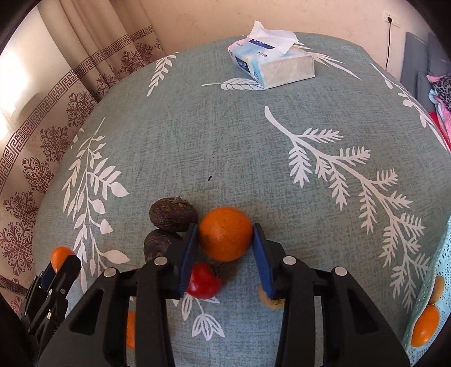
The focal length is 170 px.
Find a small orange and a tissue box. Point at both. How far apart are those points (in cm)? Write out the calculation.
Small orange: at (226, 228), depth ≈ 10.8 cm
Tissue box: at (273, 68), depth ≈ 18.3 cm
Gap across the image ≈ 19.1 cm
Depth gap = 18.3 - 10.8 = 7.5 cm
Straight-line distance = √(gap across the image² + depth gap²) = √(19.1² + 7.5²) = 20.5 cm
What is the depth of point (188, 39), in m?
0.732
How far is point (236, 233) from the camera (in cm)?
10.7
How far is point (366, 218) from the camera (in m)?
0.106
